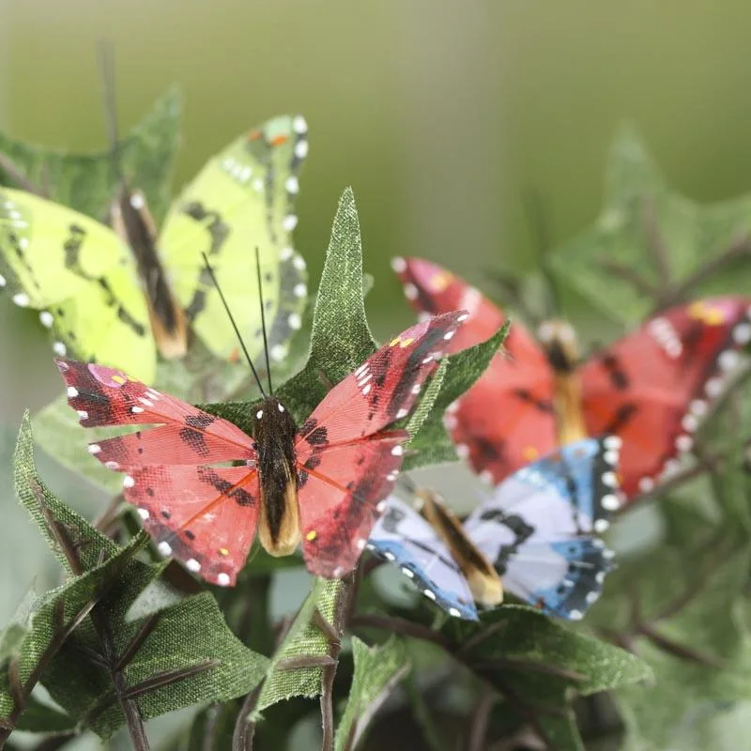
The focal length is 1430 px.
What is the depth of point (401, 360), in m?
0.248
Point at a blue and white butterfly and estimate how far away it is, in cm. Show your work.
Position in the image: (513, 537)
Edge pixels: (401, 569), (617, 507)
Apparent size = sqrt((617 - 401)^2 + (569 - 507)^2) = 225 px
True size: about 4.5 cm
Distance = focal length * true size / apparent size = 1430 * 4.5 / 225 = 28.6 cm
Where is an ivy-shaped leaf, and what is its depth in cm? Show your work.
Position in the image: (120, 637)
Edge pixels: (16, 452), (191, 702)
Apparent size = sqrt((191 - 16)^2 + (702 - 452)^2) = 305 px
True size: about 5.5 cm
Distance = focal length * true size / apparent size = 1430 * 5.5 / 305 = 25.8 cm
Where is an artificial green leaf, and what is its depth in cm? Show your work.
Position in the image: (328, 327)
Edge pixels: (249, 434), (354, 197)
Apparent size = sqrt((354 - 249)^2 + (434 - 197)^2) = 259 px
True size: about 4.7 cm
Distance = focal length * true size / apparent size = 1430 * 4.7 / 259 = 25.9 cm
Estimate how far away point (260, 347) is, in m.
0.295
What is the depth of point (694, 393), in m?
0.369
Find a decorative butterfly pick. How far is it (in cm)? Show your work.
Position in the image: (268, 464)
Edge pixels: (97, 458), (406, 436)
Apparent size = sqrt((406 - 97)^2 + (458 - 436)^2) = 310 px
True size: about 5.5 cm
Distance = focal length * true size / apparent size = 1430 * 5.5 / 310 = 25.4 cm
